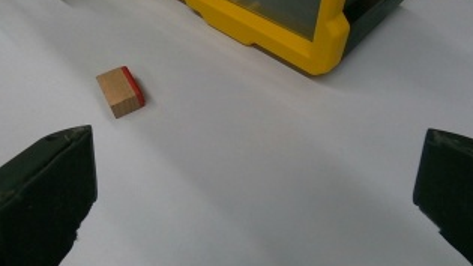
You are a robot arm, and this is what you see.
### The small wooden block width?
0.9 in.

